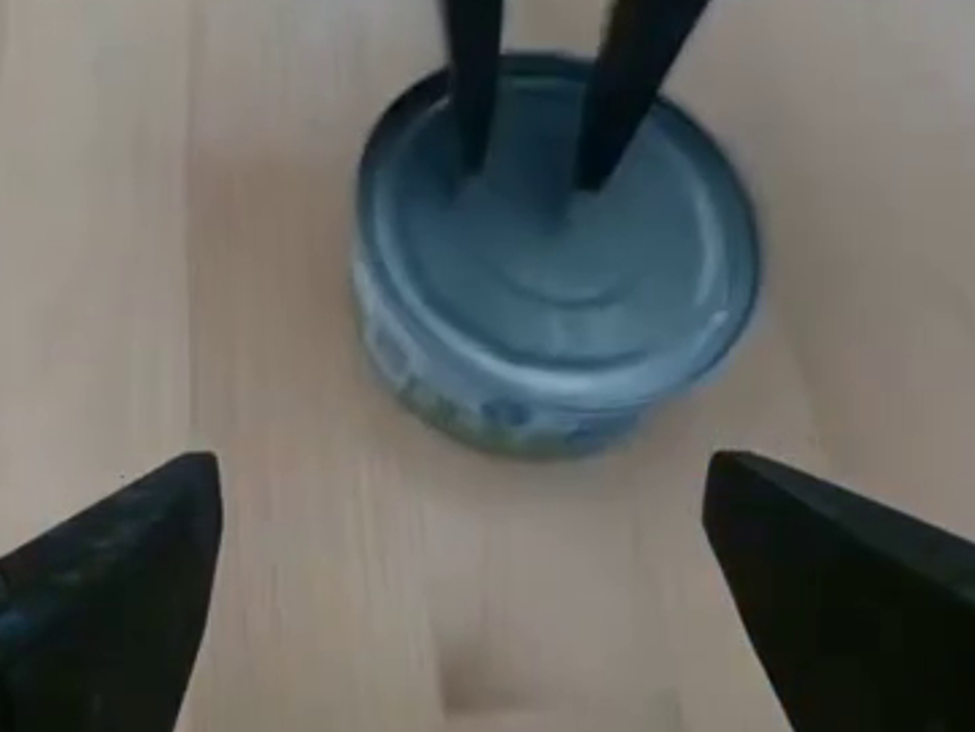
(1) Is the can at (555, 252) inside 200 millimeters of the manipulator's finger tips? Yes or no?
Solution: yes
